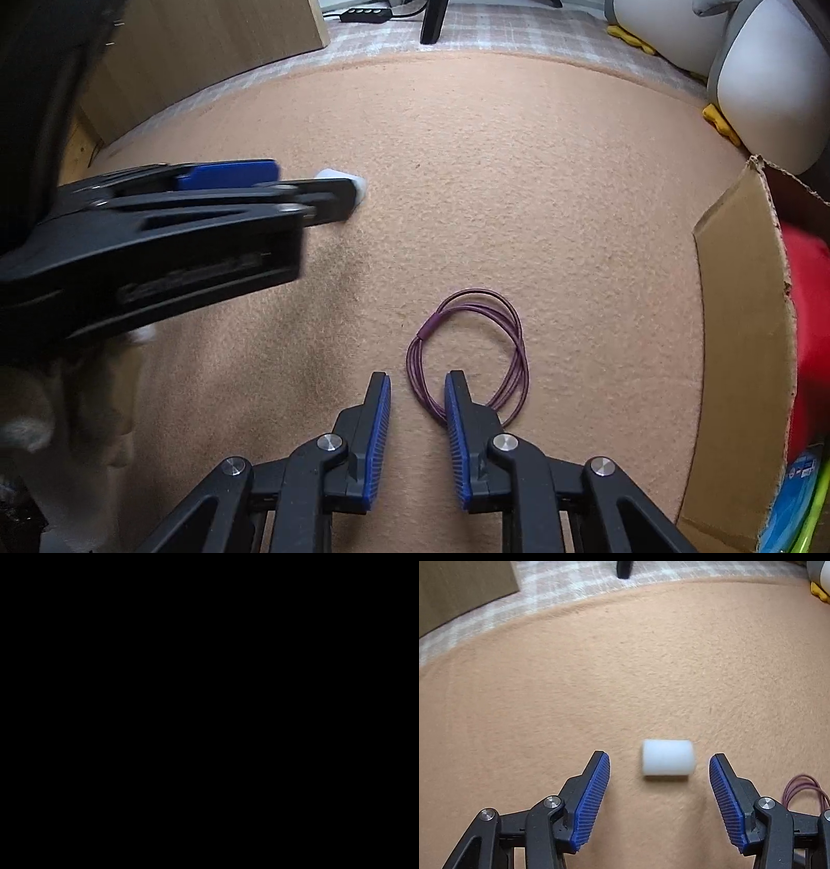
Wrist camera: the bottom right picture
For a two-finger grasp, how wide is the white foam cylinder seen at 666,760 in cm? Approximately 2.2 cm
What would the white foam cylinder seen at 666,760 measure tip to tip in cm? Approximately 3.1 cm
